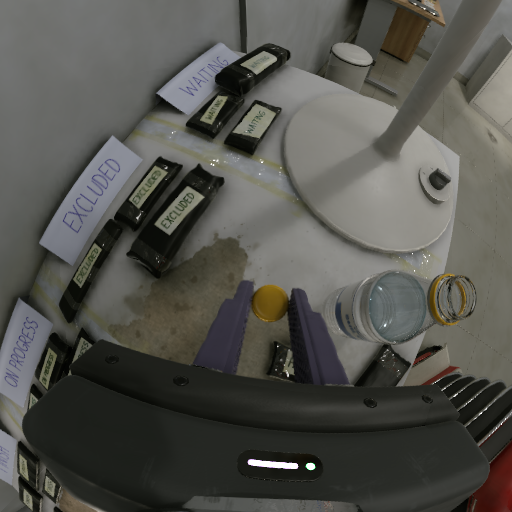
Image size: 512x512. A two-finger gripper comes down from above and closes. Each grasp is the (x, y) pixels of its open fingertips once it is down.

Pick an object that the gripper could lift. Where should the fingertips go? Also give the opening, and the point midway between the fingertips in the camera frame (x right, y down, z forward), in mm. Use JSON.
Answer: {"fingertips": [[159, 204], [202, 237]], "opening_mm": 87, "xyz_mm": [-106, -50, 332]}

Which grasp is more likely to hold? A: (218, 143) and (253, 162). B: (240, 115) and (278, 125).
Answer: B

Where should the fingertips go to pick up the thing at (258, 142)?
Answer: [[235, 120], [274, 134]]

